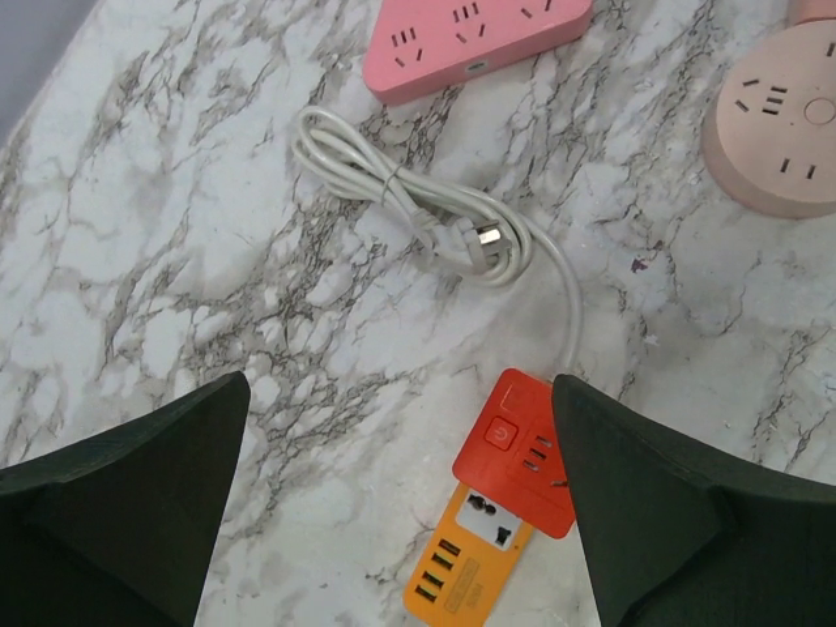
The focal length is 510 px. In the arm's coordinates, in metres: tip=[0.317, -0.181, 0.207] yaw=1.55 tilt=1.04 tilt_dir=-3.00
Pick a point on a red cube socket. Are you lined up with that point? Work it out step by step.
Red cube socket: pixel (510, 460)
Where the gripper would land if lowered straight down: (490, 389)
Gap right in the image ≈ 0.021 m
Gap up in the image ≈ -0.034 m
Image right, in the arm's axes = (cos(yaw), sin(yaw)) = (cos(1.55), sin(1.55)) = (0.021, 1.000)
Image up, in the arm's axes = (-sin(yaw), cos(yaw)) = (-1.000, 0.021)
Move = gap right * image right + gap up * image up = 0.021 * (0.021, 1.000) + (-0.034) * (-1.000, 0.021) = (0.034, 0.020) m
New position = tip + move = (0.317, -0.181) + (0.034, 0.020) = (0.351, -0.161) m
Length of the move = sqrt(0.034^2 + 0.020^2) = 0.039 m
Lined up (within 0.02 m)? 0.039 >= 0.02, so no
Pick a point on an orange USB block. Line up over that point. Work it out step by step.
Orange USB block: pixel (477, 542)
Where the gripper would land if lowered straight down: (490, 389)
Gap right in the image ≈ -0.005 m
Gap up in the image ≈ -0.088 m
Image right, in the arm's axes = (cos(yaw), sin(yaw)) = (cos(1.55), sin(1.55)) = (0.021, 1.000)
Image up, in the arm's axes = (-sin(yaw), cos(yaw)) = (-1.000, 0.021)
Move = gap right * image right + gap up * image up = -0.005 * (0.021, 1.000) + (-0.088) * (-1.000, 0.021) = (0.088, -0.007) m
New position = tip + move = (0.317, -0.181) + (0.088, -0.007) = (0.405, -0.188) m
Length of the move = sqrt(0.088^2 + (-0.007)^2) = 0.088 m
Lined up already (within 0.02 m)? 0.088 >= 0.02, so no
